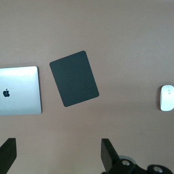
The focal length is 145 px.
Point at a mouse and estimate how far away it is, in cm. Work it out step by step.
Position in the image: (168, 97)
Edges: (168, 85), (168, 111)
Apparent size = 111 - 85 = 26 px
Real size ~ 11.2 cm
Depth = focal length * real size / apparent size = 145 * 11.2 / 26 = 62.5 cm
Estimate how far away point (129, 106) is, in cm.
63.8
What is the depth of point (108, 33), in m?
0.596
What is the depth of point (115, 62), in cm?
61.2
